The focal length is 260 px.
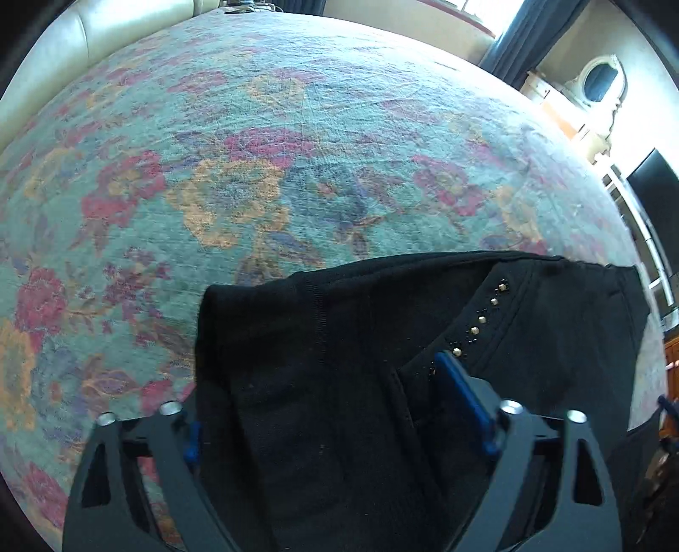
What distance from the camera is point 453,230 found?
16.2 cm

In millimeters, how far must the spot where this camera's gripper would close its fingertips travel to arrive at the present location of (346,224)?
69

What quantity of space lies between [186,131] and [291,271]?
15.3cm

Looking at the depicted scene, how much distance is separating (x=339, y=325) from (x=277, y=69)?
0.323 m

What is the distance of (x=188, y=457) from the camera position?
0.167 feet

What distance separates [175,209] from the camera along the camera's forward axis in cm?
12.1

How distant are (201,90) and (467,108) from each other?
388mm

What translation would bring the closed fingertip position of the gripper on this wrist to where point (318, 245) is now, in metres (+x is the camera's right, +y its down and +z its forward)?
(-0.011, -0.054, 0.001)

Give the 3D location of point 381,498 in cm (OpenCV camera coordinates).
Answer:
(1.6, 8.5, 7.6)

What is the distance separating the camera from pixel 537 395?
0.114 meters

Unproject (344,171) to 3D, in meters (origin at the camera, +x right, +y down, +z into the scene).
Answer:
(0.003, -0.075, 0.162)

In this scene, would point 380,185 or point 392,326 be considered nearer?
point 392,326

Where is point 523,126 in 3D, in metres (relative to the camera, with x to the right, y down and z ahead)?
(0.432, -0.371, 0.410)

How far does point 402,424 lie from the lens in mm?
95

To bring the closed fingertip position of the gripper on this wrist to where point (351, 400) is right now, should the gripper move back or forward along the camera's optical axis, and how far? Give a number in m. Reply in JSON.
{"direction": "back", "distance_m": 0.037}

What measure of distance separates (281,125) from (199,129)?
6.7cm

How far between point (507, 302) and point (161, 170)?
0.239 metres

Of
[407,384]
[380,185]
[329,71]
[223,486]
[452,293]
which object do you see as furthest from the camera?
[329,71]

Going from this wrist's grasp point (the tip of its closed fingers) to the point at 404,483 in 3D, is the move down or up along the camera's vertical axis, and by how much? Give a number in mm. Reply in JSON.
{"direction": "down", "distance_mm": 48}

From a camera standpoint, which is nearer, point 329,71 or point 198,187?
point 198,187

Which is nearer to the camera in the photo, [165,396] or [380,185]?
[165,396]

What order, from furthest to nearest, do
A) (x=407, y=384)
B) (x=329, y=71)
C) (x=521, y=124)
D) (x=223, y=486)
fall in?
1. (x=521, y=124)
2. (x=329, y=71)
3. (x=407, y=384)
4. (x=223, y=486)

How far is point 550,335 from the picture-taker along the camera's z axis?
135 millimetres

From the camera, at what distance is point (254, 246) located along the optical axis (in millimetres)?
123

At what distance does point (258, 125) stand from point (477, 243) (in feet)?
0.613

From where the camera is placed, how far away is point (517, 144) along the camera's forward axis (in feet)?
1.018

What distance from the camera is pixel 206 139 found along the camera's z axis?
0.494 feet
